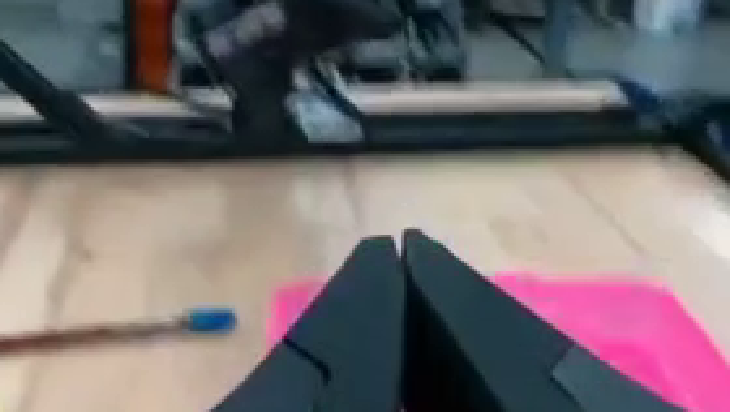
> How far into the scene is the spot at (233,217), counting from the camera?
about 58.5 cm
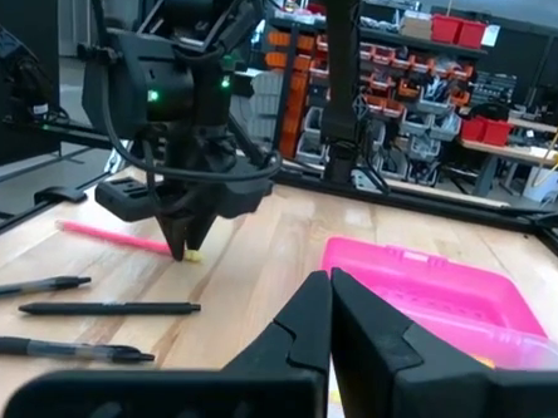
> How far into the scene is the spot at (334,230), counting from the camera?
about 57.7 cm
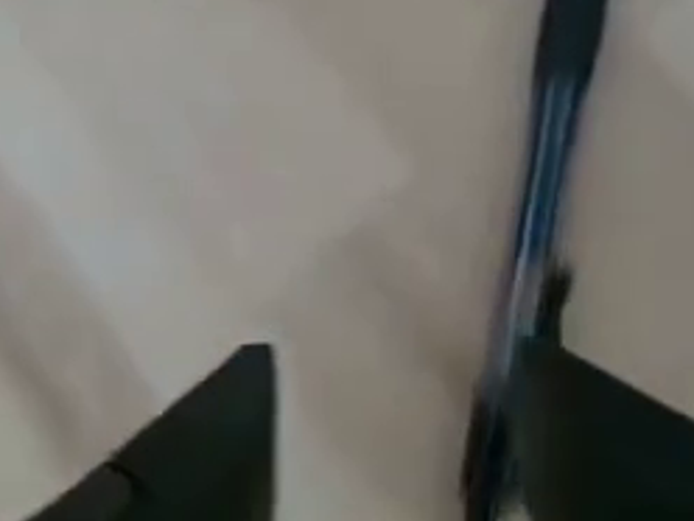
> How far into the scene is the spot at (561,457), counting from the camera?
about 9.1 cm
